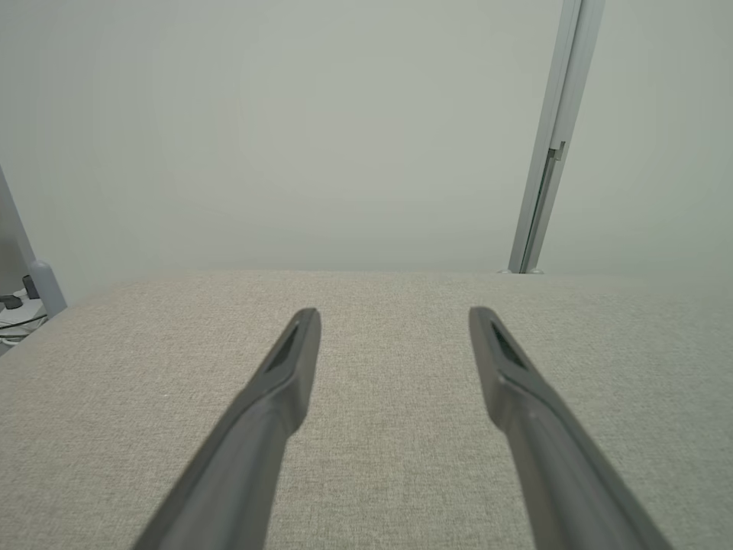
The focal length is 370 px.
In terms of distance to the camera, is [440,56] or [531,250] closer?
[440,56]

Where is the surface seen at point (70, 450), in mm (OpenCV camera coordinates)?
(-186, 111, 243)

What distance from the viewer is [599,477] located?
2.11 inches

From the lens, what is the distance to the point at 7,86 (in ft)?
2.136

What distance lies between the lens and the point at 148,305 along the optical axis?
1.349ft

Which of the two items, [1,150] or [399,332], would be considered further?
[1,150]

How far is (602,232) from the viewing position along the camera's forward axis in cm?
75.2

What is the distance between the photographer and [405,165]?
2.303 feet

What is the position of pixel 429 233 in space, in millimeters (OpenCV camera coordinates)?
(130, -85, 757)

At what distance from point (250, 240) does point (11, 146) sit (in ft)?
1.402

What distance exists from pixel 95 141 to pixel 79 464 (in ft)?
2.109

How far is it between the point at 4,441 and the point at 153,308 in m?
0.169

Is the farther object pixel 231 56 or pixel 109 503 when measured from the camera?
pixel 231 56

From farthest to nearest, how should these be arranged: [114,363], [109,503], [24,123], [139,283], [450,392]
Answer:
[24,123]
[139,283]
[114,363]
[450,392]
[109,503]

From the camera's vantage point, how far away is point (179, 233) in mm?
762

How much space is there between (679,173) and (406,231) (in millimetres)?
566

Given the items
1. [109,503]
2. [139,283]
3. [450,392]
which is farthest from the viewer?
[139,283]

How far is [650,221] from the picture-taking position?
735mm

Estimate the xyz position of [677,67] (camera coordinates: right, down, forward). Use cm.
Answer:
(55.9, -37.7, 61.5)

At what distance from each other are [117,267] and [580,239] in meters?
0.959

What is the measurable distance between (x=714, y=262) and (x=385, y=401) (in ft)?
3.089

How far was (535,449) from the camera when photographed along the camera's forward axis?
0.205ft

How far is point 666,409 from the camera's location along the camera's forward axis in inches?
9.70
